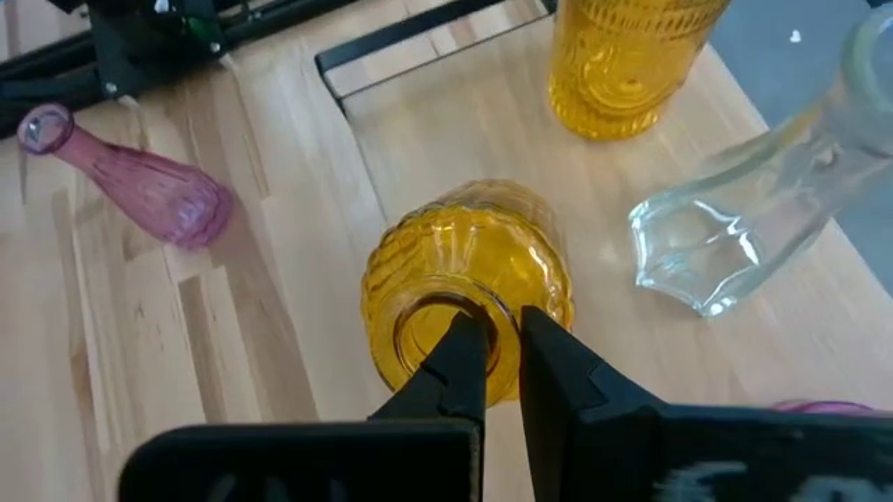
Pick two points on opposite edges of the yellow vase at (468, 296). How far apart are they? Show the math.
Physical size ≈ 5.6 cm
Opposite edges: (364, 320), (568, 274)
Size in the image = sqrt((568 - 364)^2 + (320 - 274)^2) = 209 px
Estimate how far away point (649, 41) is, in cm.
16.5
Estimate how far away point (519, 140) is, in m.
0.236
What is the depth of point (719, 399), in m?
0.192
